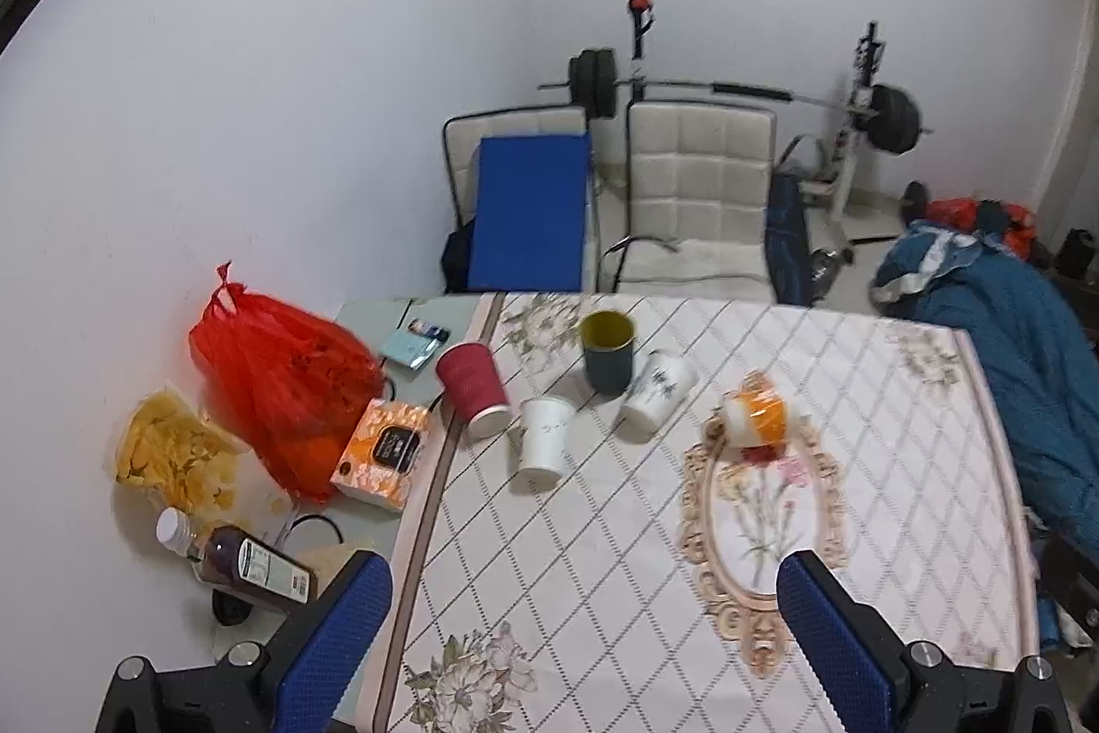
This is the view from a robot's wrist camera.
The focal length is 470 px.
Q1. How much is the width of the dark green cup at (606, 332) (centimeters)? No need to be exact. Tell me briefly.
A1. Around 6 centimetres, I'd say.

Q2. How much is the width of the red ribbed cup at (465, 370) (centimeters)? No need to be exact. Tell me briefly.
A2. Around 7 centimetres, I'd say.

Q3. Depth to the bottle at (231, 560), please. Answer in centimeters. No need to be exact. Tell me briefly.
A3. Estimated at 37 centimetres.

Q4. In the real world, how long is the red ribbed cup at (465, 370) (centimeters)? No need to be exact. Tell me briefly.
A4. I'd say 13 centimetres.

